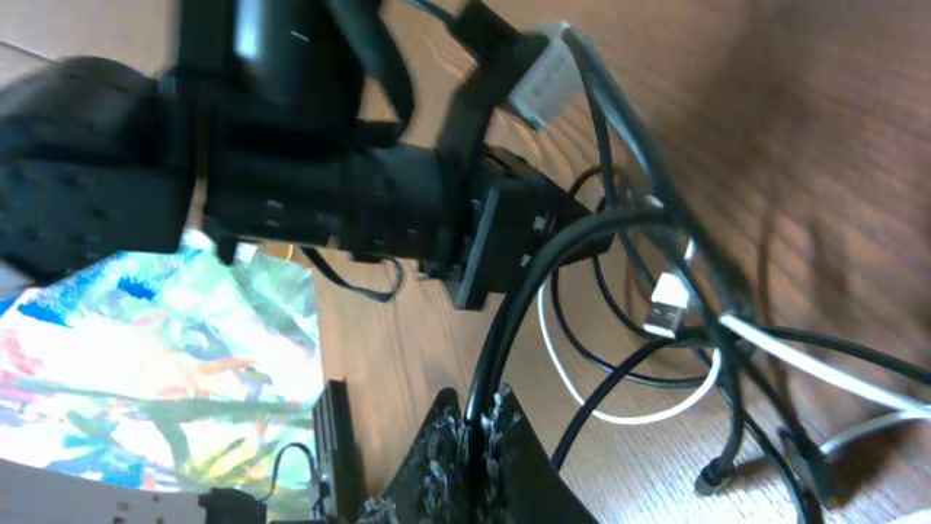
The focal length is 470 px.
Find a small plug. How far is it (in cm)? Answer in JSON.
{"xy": [716, 475], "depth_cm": 21.3}
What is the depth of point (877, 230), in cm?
19.0
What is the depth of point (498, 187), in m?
0.195
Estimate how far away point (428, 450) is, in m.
0.067
